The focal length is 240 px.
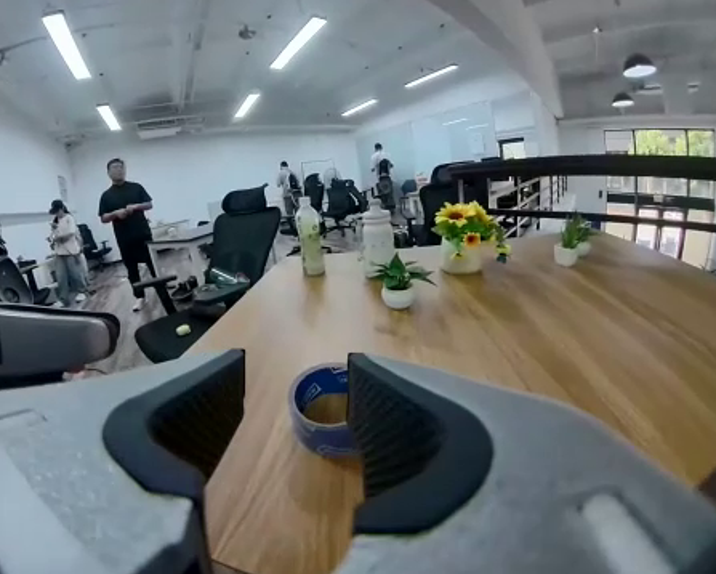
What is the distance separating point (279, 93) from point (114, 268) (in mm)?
5463

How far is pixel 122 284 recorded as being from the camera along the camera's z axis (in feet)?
8.986

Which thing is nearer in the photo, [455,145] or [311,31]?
[311,31]

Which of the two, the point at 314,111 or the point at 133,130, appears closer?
the point at 133,130

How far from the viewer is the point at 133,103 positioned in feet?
8.059

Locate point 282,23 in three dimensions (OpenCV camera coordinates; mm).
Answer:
(-826, -3673, 2066)

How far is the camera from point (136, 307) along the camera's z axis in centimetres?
206.0

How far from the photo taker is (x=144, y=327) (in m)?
0.907

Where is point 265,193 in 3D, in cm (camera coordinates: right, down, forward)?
(-47.0, -48.0, 111.8)

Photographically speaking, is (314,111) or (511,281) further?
(314,111)

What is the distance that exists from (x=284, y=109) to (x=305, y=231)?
601.7cm

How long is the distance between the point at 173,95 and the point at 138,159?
5.429 feet

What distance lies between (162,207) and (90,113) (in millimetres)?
2530

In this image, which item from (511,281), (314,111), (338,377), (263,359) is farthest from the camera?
(314,111)

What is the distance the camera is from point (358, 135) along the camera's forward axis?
18.443 feet

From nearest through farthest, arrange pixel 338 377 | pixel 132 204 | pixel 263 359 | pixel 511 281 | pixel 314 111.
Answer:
pixel 338 377, pixel 263 359, pixel 511 281, pixel 132 204, pixel 314 111

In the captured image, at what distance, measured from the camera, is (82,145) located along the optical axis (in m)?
2.429

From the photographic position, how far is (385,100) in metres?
5.089

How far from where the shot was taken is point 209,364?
7.4cm

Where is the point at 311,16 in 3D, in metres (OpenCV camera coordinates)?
(-0.290, -2.730, 1.530)

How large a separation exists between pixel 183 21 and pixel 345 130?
15.868ft

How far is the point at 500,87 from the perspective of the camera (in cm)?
366.3

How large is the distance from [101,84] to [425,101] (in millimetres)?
6438
